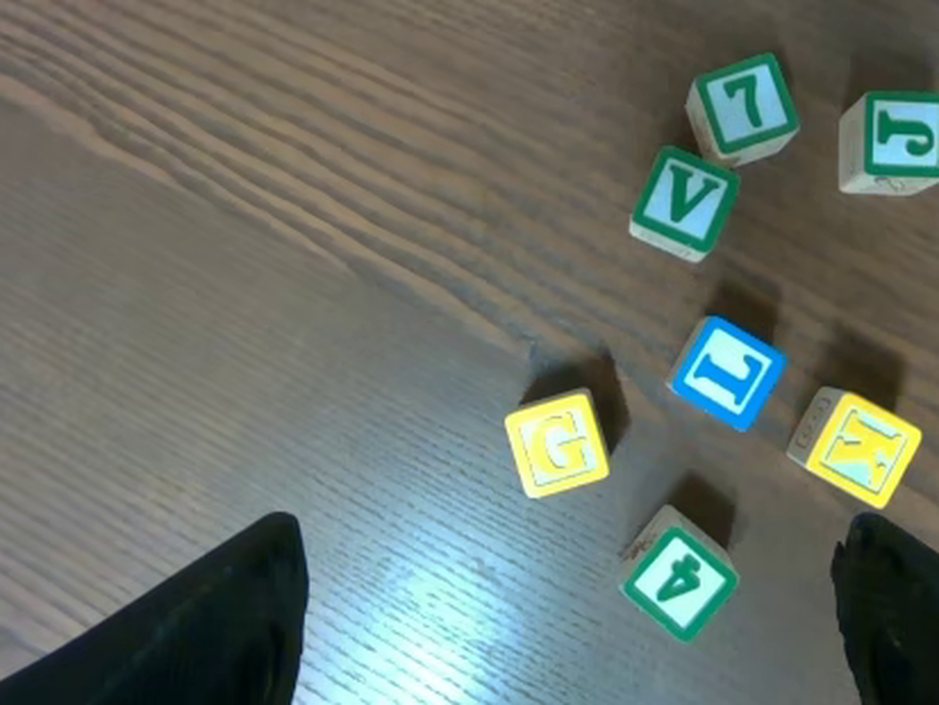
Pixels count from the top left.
To slide the yellow block at pixel x=555, y=442 away from the cube at pixel x=737, y=103, which way do I push it, right or left, from the camera's view? Left
To place a cup beside the cube at pixel x=737, y=103 on the side away from the yellow block at pixel x=555, y=442, should it go right or left of the cube at pixel x=737, y=103 in the image? Right
